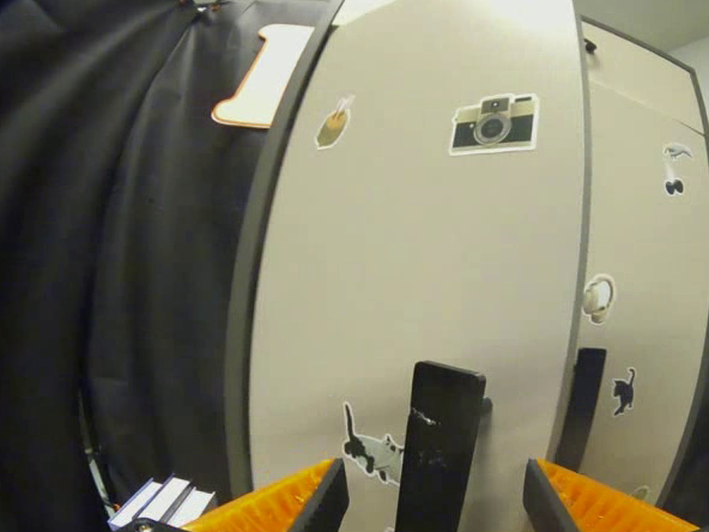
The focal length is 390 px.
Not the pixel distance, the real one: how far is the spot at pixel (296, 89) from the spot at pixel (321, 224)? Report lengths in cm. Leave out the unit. 16.6
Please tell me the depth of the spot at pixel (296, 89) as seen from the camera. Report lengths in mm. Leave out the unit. 315
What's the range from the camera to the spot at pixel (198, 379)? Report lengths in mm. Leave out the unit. 629
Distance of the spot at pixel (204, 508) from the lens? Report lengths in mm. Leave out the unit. 414
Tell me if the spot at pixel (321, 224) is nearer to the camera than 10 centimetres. No
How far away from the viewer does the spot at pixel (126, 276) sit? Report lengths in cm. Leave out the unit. 58.1
